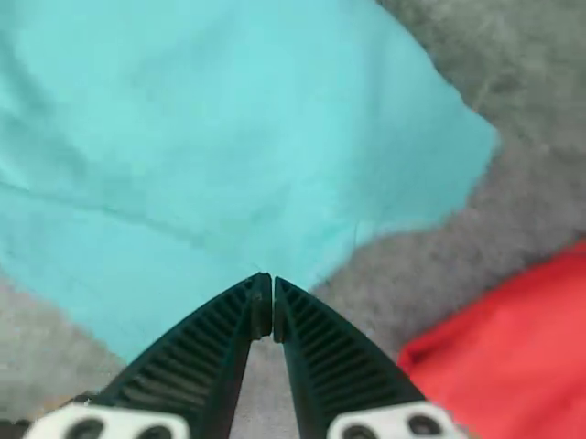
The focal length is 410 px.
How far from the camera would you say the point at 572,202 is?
198 millimetres

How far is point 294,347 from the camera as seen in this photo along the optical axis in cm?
10.0

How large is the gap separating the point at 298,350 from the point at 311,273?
11.7cm

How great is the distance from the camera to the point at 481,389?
20.2 cm

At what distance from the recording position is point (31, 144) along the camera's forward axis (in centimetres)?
19.1

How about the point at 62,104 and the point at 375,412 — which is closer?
the point at 375,412

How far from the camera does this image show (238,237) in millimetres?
207

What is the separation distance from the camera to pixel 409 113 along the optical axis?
17.7 cm

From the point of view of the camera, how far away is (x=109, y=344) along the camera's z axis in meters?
0.242

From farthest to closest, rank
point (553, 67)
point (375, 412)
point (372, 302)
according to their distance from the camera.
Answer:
1. point (372, 302)
2. point (553, 67)
3. point (375, 412)

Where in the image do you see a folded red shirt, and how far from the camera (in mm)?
(513, 356), 196 mm

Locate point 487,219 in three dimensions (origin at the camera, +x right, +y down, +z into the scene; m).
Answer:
(0.095, 0.001, 0.200)

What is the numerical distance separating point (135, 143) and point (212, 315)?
0.110 m

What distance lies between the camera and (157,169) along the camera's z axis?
0.193 metres

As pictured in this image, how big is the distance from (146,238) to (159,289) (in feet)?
0.104

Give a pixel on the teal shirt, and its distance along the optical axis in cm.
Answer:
[210,136], 18.4 cm

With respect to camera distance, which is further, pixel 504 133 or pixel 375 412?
pixel 504 133

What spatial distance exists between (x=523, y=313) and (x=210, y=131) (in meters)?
0.166

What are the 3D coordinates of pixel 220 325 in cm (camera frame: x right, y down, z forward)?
(-1.8, 2.7, 10.6)
